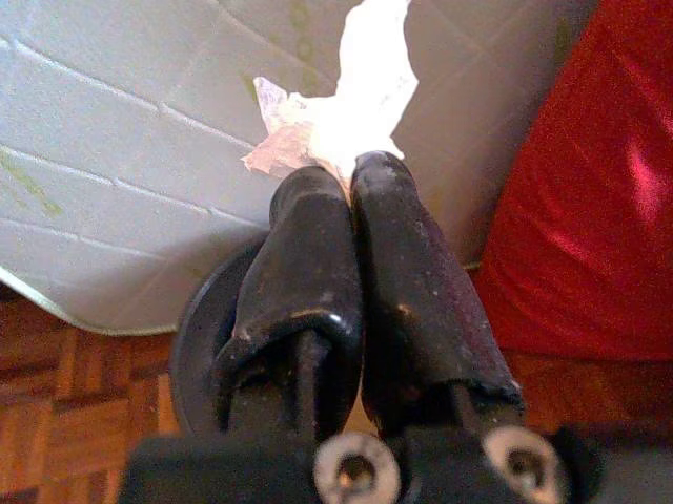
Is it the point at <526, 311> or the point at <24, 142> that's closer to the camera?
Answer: the point at <24, 142>
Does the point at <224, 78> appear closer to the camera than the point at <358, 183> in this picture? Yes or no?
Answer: no
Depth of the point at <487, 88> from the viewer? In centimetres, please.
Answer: around 41.3 cm
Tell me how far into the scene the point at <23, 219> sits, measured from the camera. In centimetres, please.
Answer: around 44.3 cm
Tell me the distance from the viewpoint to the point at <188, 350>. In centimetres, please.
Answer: around 42.1 cm
